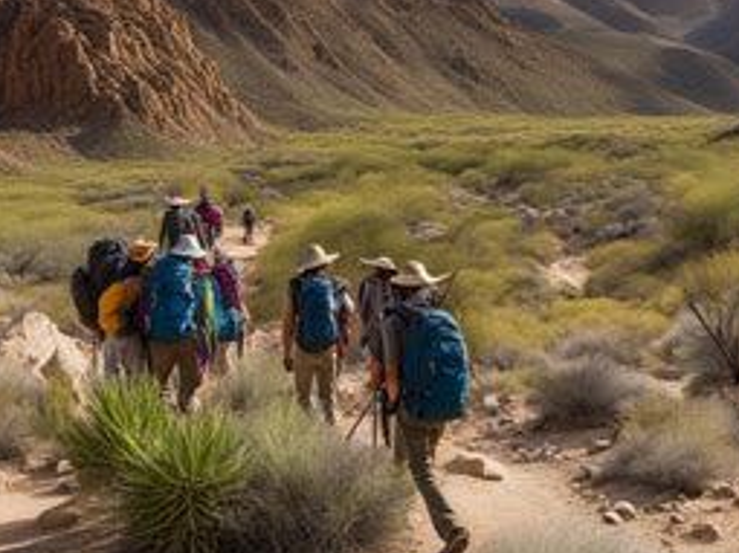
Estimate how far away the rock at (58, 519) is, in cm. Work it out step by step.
Endpoints: (37, 527), (79, 510)
Real size ≈ 33.7 cm
Size in the image = √((79 − 37)² + (527 − 510)²) = 45 px
Focal length ≈ 1180 px
Distance = focal length × real size / size in the image = 1180 × 33.7 / 45 = 883.7 cm
